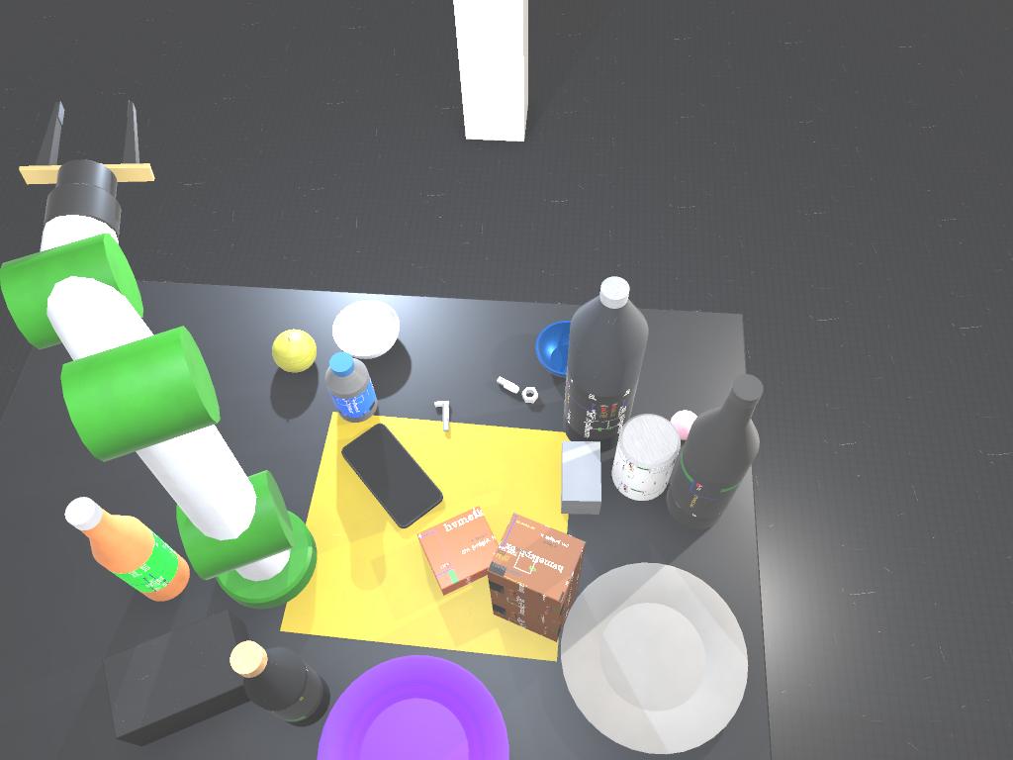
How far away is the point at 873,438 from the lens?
1.787 metres

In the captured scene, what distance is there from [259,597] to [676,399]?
0.600 m

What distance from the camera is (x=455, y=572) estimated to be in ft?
3.346

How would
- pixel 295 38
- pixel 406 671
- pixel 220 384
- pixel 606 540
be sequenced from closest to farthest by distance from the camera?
pixel 406 671
pixel 606 540
pixel 220 384
pixel 295 38

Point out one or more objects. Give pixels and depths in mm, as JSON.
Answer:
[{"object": "bottle", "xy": [603, 365], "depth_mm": 929}, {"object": "block", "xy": [581, 477], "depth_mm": 1058}]

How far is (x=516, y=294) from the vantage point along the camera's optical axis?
1.998 metres

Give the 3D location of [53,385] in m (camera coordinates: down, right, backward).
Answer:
(0.008, -0.646, -1.199)

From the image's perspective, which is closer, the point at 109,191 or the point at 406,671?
the point at 109,191

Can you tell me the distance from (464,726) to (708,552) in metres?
0.363

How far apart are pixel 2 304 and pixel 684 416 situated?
172.8cm

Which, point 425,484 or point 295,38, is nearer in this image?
point 425,484

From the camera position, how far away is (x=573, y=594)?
981 mm

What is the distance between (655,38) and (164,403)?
2131 millimetres

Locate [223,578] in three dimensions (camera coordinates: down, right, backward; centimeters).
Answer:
(24.0, -34.3, -101.5)

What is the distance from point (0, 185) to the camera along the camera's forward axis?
221.4 cm

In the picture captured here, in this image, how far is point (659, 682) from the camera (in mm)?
974

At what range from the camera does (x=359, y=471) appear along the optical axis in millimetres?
1110

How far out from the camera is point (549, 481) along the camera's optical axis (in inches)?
43.51
